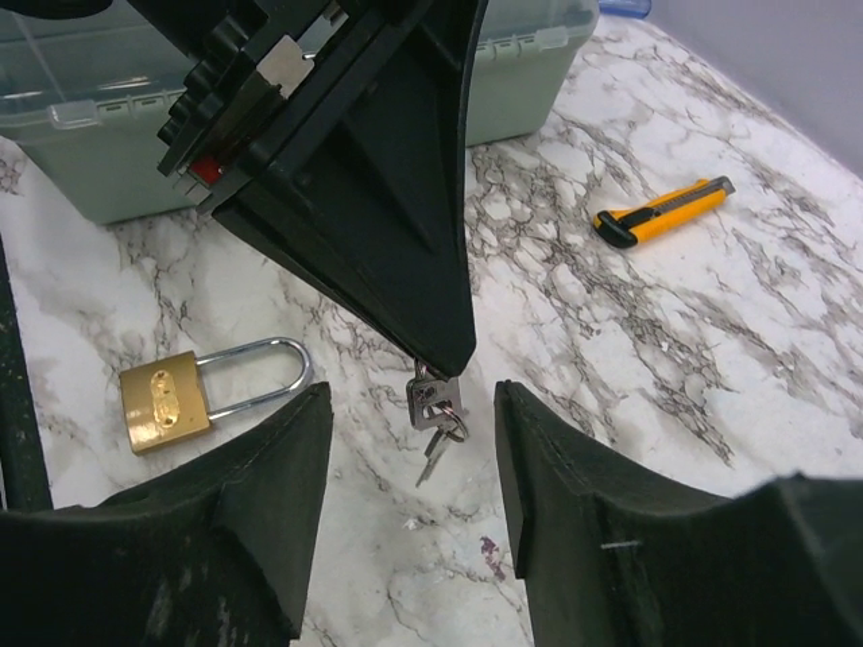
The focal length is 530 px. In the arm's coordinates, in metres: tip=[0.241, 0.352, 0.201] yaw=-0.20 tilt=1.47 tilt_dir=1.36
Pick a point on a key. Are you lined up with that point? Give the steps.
Key: pixel (434, 401)
Going straight down, the gripper lands at: (411, 420)
Error right in the image: about 0.006 m
Error up in the image: about 0.005 m
Image right, in the arm's axes = (cos(yaw), sin(yaw)) = (cos(-0.20), sin(-0.20)) = (0.980, -0.199)
Image up, in the arm's axes = (-sin(yaw), cos(yaw)) = (0.199, 0.980)
Move = error right * image right + error up * image up = 0.006 * (0.980, -0.199) + 0.005 * (0.199, 0.980) = (0.007, 0.004) m
Goal = tip + move = (0.241, 0.352) + (0.007, 0.004) = (0.248, 0.356) m
Distance to move = sqrt(0.007^2 + 0.004^2) = 0.008 m
Lined up (within 0.02 m)? 0.008 < 0.02, so yes
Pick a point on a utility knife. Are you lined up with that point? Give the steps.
Utility knife: pixel (662, 212)
Going straight down, the gripper lands at: (411, 420)
Error right in the image: about 0.213 m
Error up in the image: about 0.256 m
Image right, in the arm's axes = (cos(yaw), sin(yaw)) = (cos(-0.20), sin(-0.20)) = (0.980, -0.199)
Image up, in the arm's axes = (-sin(yaw), cos(yaw)) = (0.199, 0.980)
Move = error right * image right + error up * image up = 0.213 * (0.980, -0.199) + 0.256 * (0.199, 0.980) = (0.260, 0.208) m
Goal = tip + move = (0.241, 0.352) + (0.260, 0.208) = (0.501, 0.560) m
Distance to move = sqrt(0.260^2 + 0.208^2) = 0.333 m
Lined up (within 0.02 m)? 0.333 >= 0.02, so no
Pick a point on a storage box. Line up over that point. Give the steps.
Storage box: pixel (540, 54)
Going straight down, the gripper lands at: (411, 420)
Error right in the image: about 0.093 m
Error up in the image: about 0.320 m
Image right, in the arm's axes = (cos(yaw), sin(yaw)) = (cos(-0.20), sin(-0.20)) = (0.980, -0.199)
Image up, in the arm's axes = (-sin(yaw), cos(yaw)) = (0.199, 0.980)
Move = error right * image right + error up * image up = 0.093 * (0.980, -0.199) + 0.320 * (0.199, 0.980) = (0.155, 0.295) m
Goal = tip + move = (0.241, 0.352) + (0.155, 0.295) = (0.396, 0.647) m
Distance to move = sqrt(0.155^2 + 0.295^2) = 0.333 m
Lined up already (within 0.02 m)? 0.333 >= 0.02, so no
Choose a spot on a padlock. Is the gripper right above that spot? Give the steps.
Padlock: pixel (165, 401)
Going straight down, the gripper lands at: (411, 420)
Error right in the image: about -0.143 m
Error up in the image: about 0.076 m
Image right, in the arm's axes = (cos(yaw), sin(yaw)) = (cos(-0.20), sin(-0.20)) = (0.980, -0.199)
Image up, in the arm's axes = (-sin(yaw), cos(yaw)) = (0.199, 0.980)
Move = error right * image right + error up * image up = -0.143 * (0.980, -0.199) + 0.076 * (0.199, 0.980) = (-0.125, 0.103) m
Goal = tip + move = (0.241, 0.352) + (-0.125, 0.103) = (0.116, 0.455) m
Distance to move = sqrt((-0.125)^2 + 0.103^2) = 0.162 m
Lined up (within 0.02 m)? 0.162 >= 0.02, so no
